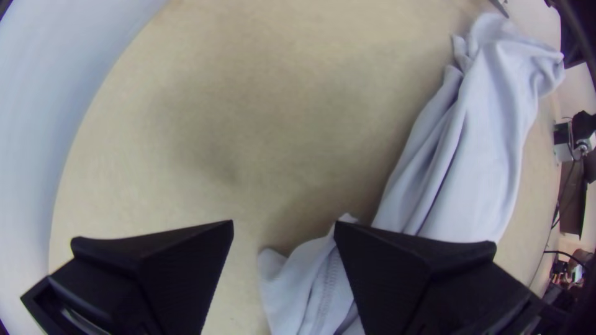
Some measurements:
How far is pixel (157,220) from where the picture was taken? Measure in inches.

Pixel (157,220) sits about 6.0 inches away.

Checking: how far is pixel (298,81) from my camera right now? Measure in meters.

It's about 0.153 meters away.

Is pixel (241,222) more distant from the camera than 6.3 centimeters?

Yes

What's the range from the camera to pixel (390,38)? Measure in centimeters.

The camera is 15.3 centimeters from pixel (390,38).

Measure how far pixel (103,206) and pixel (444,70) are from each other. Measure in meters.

Straight line: 0.365 meters.

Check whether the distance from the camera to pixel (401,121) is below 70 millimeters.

No

